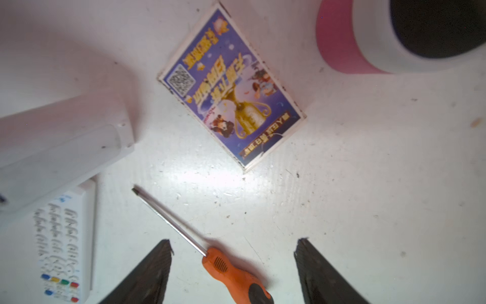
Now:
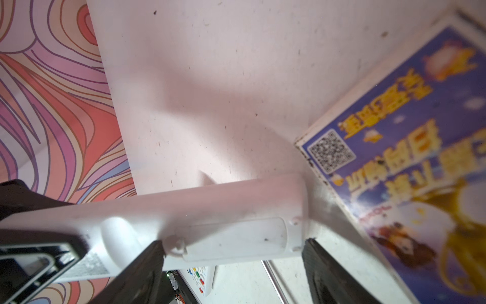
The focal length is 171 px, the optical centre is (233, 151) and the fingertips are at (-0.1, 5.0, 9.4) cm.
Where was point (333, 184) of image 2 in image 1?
[187, 103]
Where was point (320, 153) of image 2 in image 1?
[175, 82]
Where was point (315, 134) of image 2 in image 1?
[170, 68]
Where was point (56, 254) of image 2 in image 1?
out of view
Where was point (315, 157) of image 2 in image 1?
[173, 86]
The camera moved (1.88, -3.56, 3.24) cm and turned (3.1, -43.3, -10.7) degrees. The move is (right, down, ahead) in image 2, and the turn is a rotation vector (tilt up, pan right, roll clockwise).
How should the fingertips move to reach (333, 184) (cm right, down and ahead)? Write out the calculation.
Match in image 1: (187, 103)
Lens distortion: small, but non-square pixels can throw off triangulation
Estimated depth ≈ 7.5 cm
Right of the camera = (x - centre x) × depth / focal length = (333 - 233) × 7.5 / 171 = 4.4 cm
Down from the camera = (y - centre y) × depth / focal length = (184 - 151) × 7.5 / 171 = 1.4 cm
Offset = (right, down, depth) - fingertips = (4.4, 1.4, 7.5) - (-0.1, 5.0, 9.4) = (4.5, -3.6, -1.9) cm
If I closed now, would that point be between the fingertips? no
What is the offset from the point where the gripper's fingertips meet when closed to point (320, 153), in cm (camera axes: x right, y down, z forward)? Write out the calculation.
Match in image 1: (175, 82)
Lens distortion: small, but non-square pixels can throw off triangulation
Estimated depth ≈ 7.6 cm
Right of the camera = (x - centre x) × depth / focal length = (320 - 233) × 7.6 / 171 = 3.9 cm
Down from the camera = (y - centre y) × depth / focal length = (153 - 151) × 7.6 / 171 = 0.1 cm
Offset = (right, down, depth) - fingertips = (3.9, 0.1, 7.6) - (-0.1, 5.0, 9.4) = (4.0, -4.9, -1.8) cm
If I closed now, would that point be between the fingertips? no
